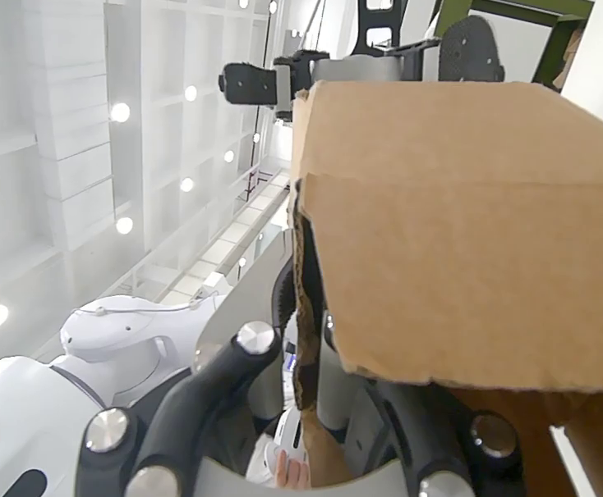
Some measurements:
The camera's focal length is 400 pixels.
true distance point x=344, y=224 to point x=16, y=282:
188 inches
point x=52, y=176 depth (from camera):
155 inches
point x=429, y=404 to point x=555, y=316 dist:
1 inch
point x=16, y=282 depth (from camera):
153 inches
